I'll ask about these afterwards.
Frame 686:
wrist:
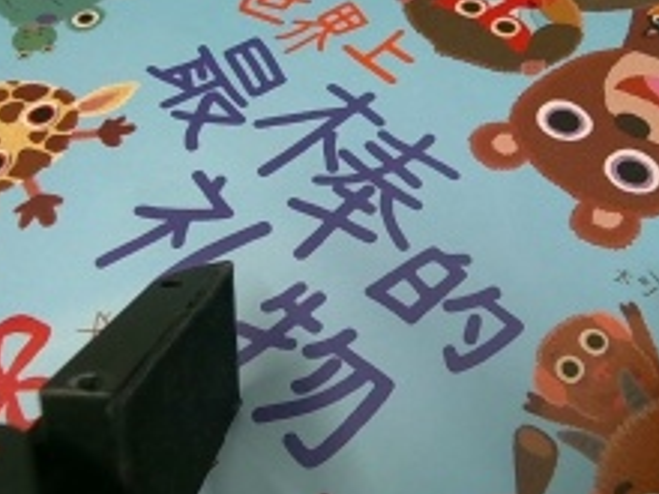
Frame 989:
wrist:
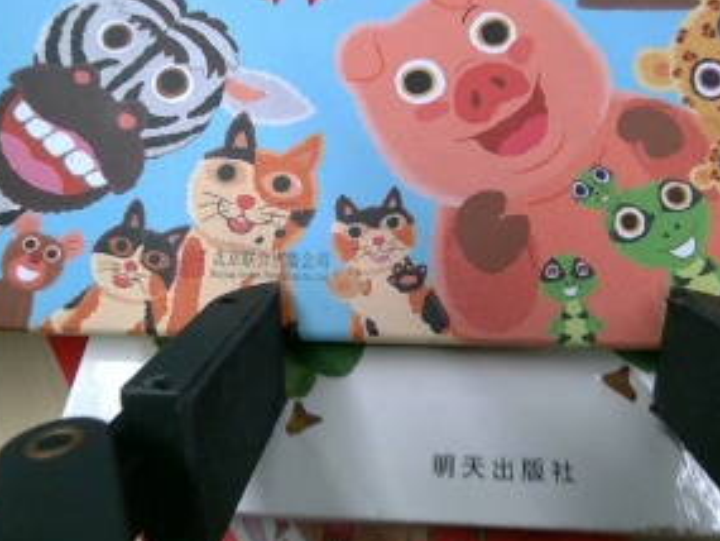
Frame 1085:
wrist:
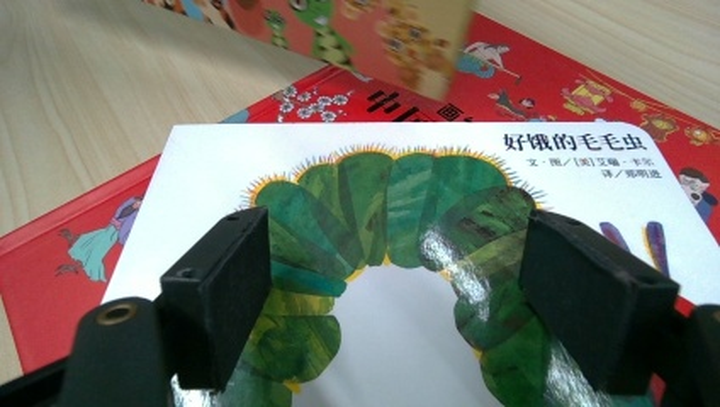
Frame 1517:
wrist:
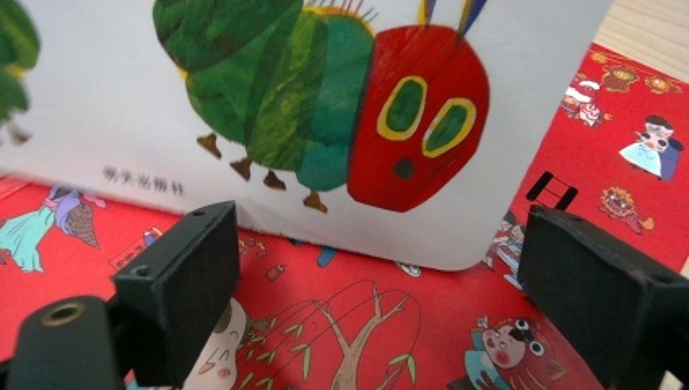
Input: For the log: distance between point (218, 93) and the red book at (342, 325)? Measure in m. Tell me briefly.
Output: Around 0.066 m.
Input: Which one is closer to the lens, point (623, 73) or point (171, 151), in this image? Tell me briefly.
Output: Point (171, 151) is closer.
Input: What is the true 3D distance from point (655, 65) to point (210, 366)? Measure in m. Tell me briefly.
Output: Approximately 0.226 m.
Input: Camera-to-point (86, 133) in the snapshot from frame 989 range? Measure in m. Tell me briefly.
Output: Its depth is about 0.098 m.
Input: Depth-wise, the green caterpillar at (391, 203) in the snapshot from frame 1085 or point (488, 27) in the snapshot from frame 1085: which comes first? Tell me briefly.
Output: That would be the green caterpillar at (391, 203) in the snapshot from frame 1085.
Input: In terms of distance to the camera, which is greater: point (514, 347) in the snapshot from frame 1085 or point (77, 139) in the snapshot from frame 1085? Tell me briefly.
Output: That would be point (77, 139) in the snapshot from frame 1085.
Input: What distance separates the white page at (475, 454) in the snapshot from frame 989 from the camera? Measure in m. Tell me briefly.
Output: Roughly 0.097 m from the viewpoint.
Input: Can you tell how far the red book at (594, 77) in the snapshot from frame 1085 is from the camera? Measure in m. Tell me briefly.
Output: It's about 0.171 m away.
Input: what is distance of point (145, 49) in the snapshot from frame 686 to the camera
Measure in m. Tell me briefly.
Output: Estimated at 0.155 m.
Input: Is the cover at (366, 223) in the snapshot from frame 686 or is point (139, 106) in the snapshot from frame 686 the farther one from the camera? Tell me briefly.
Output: Point (139, 106) in the snapshot from frame 686.
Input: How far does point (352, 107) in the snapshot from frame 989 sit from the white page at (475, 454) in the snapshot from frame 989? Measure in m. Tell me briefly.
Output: That's roughly 0.064 m.
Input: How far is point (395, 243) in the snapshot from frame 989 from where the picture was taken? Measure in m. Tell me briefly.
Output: About 0.089 m from the camera.
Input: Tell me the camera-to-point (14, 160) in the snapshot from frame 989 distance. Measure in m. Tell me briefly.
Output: I'd say 0.099 m.
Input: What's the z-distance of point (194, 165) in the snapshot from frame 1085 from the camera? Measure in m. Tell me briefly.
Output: About 0.120 m.
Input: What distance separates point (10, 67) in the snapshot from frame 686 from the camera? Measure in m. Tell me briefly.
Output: It's 0.154 m away.
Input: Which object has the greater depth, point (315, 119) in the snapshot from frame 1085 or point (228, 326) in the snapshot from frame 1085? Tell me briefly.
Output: Point (315, 119) in the snapshot from frame 1085 is further.
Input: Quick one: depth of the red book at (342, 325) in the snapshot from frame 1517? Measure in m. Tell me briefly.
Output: Roughly 0.093 m.
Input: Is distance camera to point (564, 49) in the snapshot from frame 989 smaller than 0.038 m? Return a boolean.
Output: false
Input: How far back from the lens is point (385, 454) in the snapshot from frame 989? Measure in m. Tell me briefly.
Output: Close to 0.099 m.
